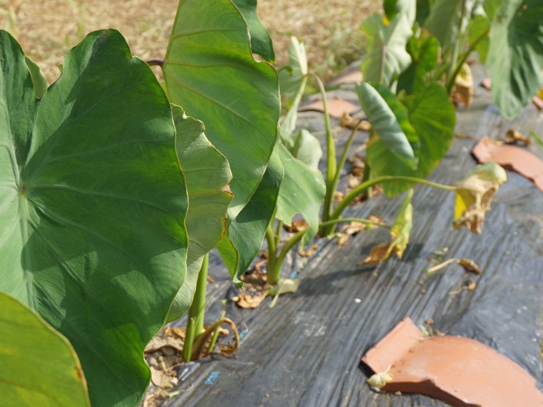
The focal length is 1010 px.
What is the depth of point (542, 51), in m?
2.365
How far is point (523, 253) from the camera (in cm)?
195.4
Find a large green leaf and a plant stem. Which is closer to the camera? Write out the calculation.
Large green leaf: at (223, 81), depth ≈ 130.3 cm
Plant stem: at (329, 155), depth ≈ 190.7 cm
Compare the depths: 130.3 < 190.7
Closer: large green leaf
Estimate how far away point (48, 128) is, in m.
1.185
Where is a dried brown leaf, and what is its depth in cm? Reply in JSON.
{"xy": [395, 236], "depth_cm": 181.0}
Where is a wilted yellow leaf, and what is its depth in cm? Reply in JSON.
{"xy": [476, 196], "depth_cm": 175.7}
